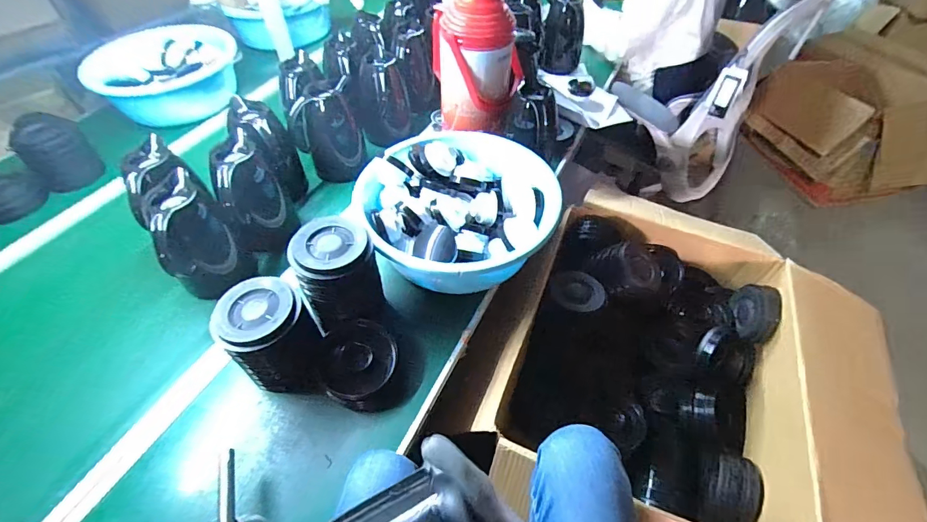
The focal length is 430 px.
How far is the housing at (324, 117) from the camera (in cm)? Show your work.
Edges: (302, 51), (337, 183)
Physical size ≈ 32.8 cm
Size in pixels = sqrt((337 - 302)^2 + (183 - 51)^2) = 137 px
Depth = focal length * physical size / size in pixels = 430 * 32.8 / 137 = 102.9 cm
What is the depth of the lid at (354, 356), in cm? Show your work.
Edges: (359, 319), (359, 403)
Physical size ≈ 13.3 cm
Size in pixels = 403 - 319 = 84 px
Depth = focal length * physical size / size in pixels = 430 * 13.3 / 84 = 68.1 cm
